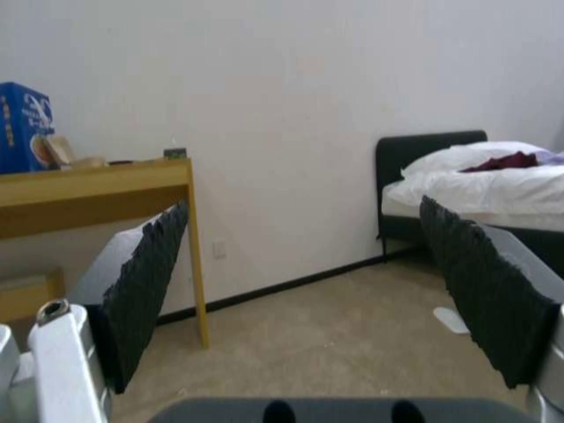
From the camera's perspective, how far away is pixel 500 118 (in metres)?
2.97

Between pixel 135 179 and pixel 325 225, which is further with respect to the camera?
pixel 325 225

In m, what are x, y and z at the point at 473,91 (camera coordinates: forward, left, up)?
(2.807, -1.874, 0.890)

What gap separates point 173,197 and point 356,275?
4.681 feet

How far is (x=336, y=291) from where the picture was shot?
6.609 feet

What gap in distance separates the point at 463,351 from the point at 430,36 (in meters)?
2.20

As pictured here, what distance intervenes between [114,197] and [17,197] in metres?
0.37

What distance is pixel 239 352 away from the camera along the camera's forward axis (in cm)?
143.6

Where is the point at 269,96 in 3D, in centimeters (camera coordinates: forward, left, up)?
(206.9, 9.4, 62.7)

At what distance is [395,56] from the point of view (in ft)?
8.04

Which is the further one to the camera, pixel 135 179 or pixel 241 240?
pixel 241 240

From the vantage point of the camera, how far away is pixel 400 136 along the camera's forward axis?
249.6cm

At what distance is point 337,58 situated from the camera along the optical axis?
7.382ft

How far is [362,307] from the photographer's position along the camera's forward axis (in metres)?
1.73

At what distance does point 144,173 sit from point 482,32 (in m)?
3.21

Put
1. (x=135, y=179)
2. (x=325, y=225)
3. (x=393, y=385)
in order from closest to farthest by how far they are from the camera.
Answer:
(x=393, y=385) < (x=135, y=179) < (x=325, y=225)

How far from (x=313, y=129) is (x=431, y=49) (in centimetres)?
133.6

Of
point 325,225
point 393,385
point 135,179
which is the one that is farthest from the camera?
point 325,225

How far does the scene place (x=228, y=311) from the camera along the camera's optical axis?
1.93 meters

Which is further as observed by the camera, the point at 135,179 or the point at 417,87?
the point at 417,87

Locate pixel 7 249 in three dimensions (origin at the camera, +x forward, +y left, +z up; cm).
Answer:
(153.6, 147.7, -14.8)

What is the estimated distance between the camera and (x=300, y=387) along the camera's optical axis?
114.8cm

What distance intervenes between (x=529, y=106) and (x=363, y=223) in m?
2.33
